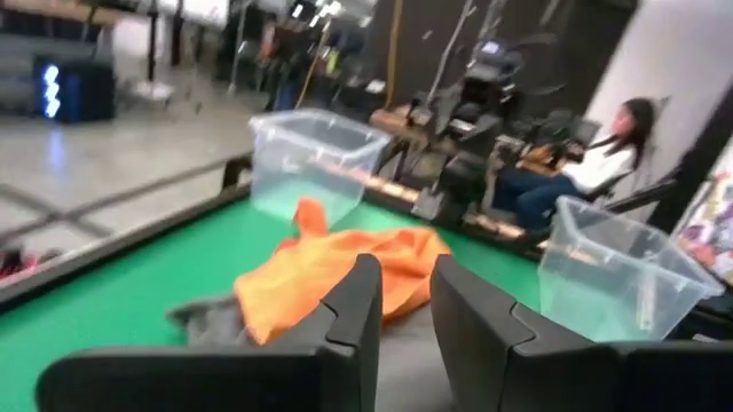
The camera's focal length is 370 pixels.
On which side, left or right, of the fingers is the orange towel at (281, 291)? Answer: Left.
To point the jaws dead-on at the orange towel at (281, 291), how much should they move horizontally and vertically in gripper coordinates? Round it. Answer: Shift 3 in to the left and 4 in down.
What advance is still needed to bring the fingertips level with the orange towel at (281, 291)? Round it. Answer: 6 in from the fingertips.
